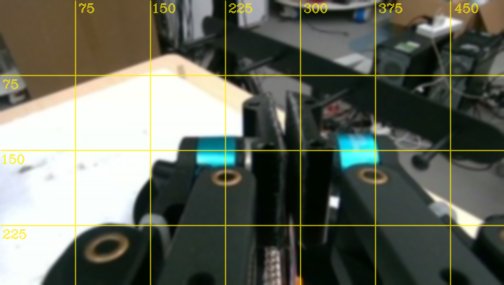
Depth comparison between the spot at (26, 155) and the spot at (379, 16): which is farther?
The spot at (379, 16) is further.

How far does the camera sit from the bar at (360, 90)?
Maybe 22 cm.

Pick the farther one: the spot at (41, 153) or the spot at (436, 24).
Probably the spot at (436, 24).

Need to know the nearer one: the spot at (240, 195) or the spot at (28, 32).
Should be the spot at (240, 195).

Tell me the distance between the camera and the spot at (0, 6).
Its depth is about 150 cm.

